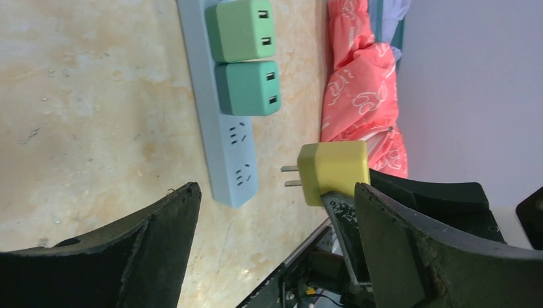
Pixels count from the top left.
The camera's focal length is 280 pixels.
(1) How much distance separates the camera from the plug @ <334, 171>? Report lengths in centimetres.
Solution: Estimated at 18.0 centimetres.
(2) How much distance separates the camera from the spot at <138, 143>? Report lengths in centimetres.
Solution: Estimated at 20.9 centimetres.
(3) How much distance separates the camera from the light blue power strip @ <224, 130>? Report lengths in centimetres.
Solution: Estimated at 24.5 centimetres.
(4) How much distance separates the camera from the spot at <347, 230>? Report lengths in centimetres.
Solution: Estimated at 19.7 centimetres.
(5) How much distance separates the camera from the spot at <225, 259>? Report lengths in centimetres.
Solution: Estimated at 31.0 centimetres.
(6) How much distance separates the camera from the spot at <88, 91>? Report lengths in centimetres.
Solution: Estimated at 17.7 centimetres.
